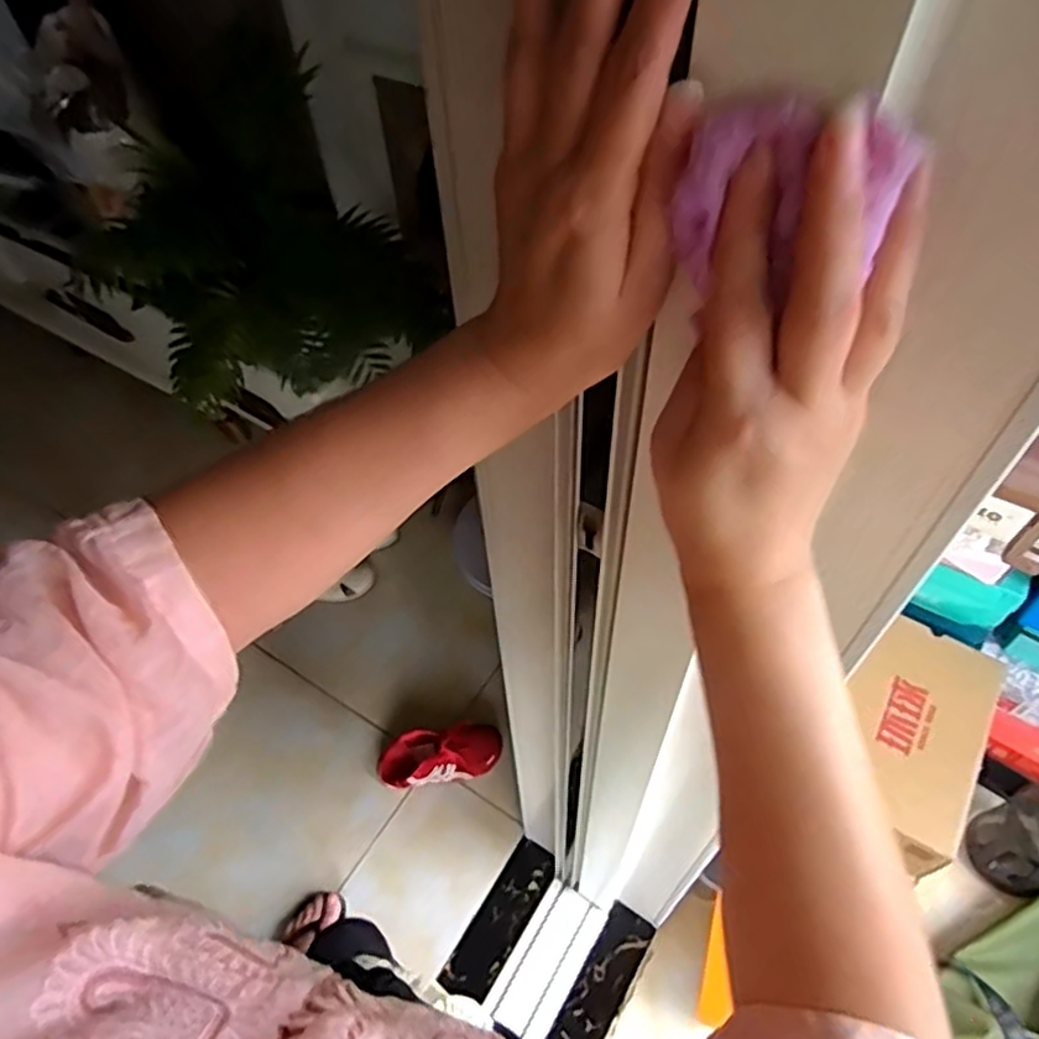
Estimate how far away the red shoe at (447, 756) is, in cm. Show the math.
Edges: (377, 764), (502, 745)
Actual size across the view ≈ 24.7 cm
Apparent size = √((502 − 377)² + (764 − 745)²) = 126 px
Focal length ≈ 720 px
Depth = focal length × actual size / apparent size = 720 × 24.7 / 126 = 141.1 cm
